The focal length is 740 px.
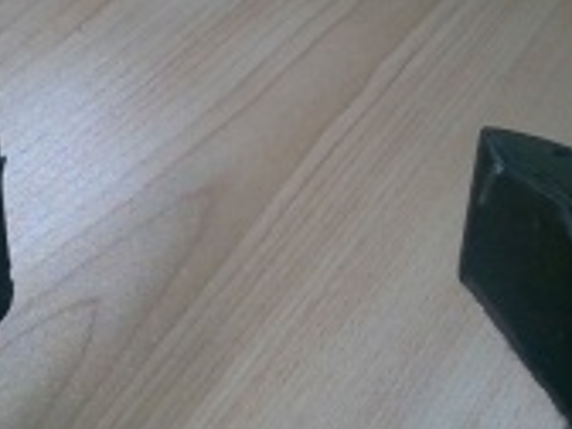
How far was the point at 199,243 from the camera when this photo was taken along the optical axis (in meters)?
0.17

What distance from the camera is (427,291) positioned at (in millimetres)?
188

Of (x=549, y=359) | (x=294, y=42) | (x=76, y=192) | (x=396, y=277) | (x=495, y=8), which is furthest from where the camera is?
(x=495, y=8)

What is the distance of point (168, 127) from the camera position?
0.595 feet

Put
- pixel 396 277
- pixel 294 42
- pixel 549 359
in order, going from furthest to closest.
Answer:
1. pixel 294 42
2. pixel 396 277
3. pixel 549 359

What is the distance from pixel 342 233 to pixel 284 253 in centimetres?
1.7

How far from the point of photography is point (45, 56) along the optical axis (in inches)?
6.97

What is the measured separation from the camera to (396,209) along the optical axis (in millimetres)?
195

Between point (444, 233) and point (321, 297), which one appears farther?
point (444, 233)

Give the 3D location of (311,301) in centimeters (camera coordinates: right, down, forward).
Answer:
(0.5, 2.0, 17.5)

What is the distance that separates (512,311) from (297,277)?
0.08 meters

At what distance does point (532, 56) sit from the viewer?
0.24 metres

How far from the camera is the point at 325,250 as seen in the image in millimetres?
182

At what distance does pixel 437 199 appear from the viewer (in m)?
0.20

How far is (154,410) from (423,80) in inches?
4.82

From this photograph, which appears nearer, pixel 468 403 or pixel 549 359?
pixel 549 359

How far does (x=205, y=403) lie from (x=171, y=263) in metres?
0.03

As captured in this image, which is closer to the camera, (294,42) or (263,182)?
(263,182)

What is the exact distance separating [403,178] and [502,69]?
0.187ft

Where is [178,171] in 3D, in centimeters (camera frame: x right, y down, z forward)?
(-2.6, -1.0, 17.7)

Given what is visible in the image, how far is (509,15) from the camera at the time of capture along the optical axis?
243 mm

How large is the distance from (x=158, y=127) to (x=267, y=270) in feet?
0.14

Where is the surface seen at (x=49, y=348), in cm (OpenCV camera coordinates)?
(-4.9, 2.8, 14.9)
